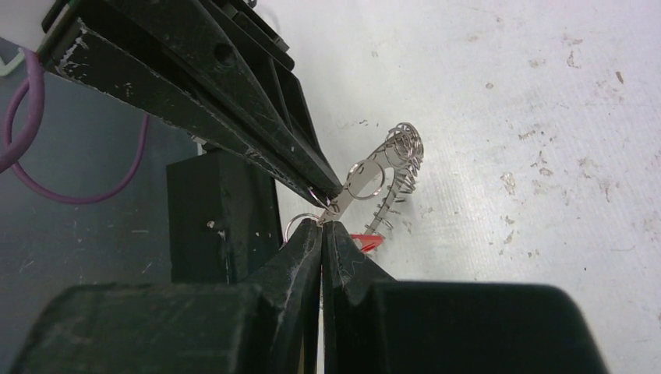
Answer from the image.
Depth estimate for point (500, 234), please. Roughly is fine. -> Point (500, 234) sits about 301 mm away.
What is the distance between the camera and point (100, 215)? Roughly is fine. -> Roughly 428 mm from the viewpoint.
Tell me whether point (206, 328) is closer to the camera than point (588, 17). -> yes
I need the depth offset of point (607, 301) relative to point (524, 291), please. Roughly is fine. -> Roughly 234 mm farther from the camera.
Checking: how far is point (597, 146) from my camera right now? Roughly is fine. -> About 297 mm.
